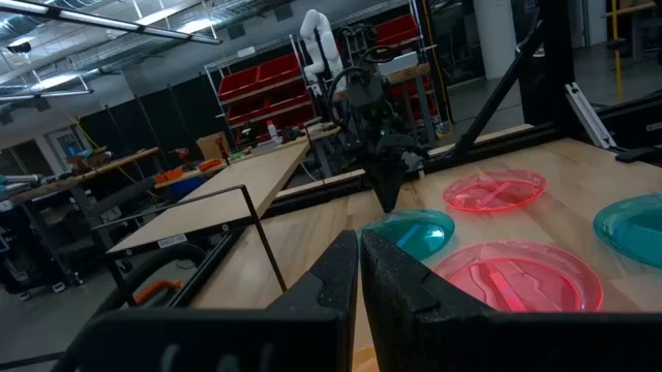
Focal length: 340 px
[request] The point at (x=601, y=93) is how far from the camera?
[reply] 122.2 inches
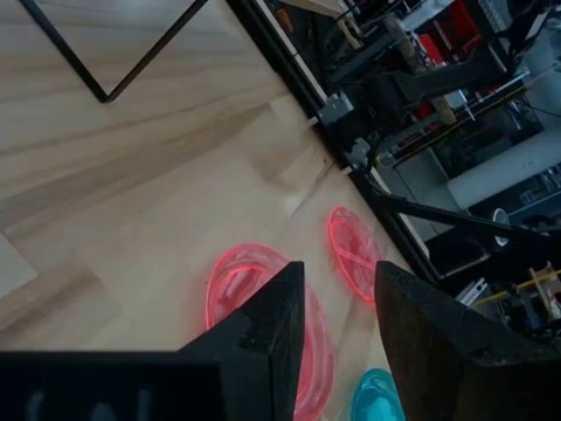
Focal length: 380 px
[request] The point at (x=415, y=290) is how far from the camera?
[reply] 3.2 inches
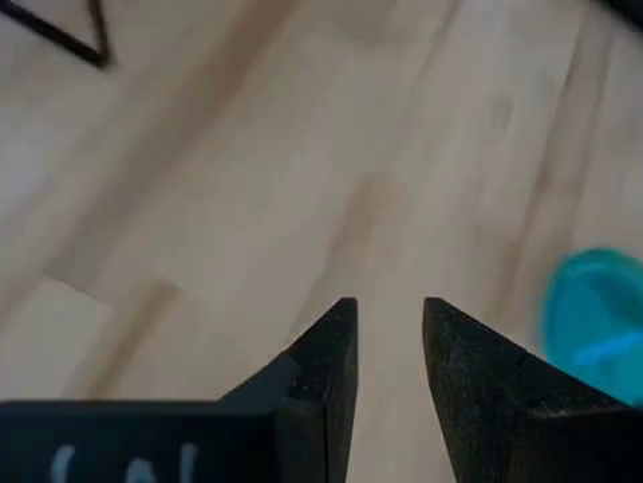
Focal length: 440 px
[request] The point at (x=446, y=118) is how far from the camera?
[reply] 14.3 inches
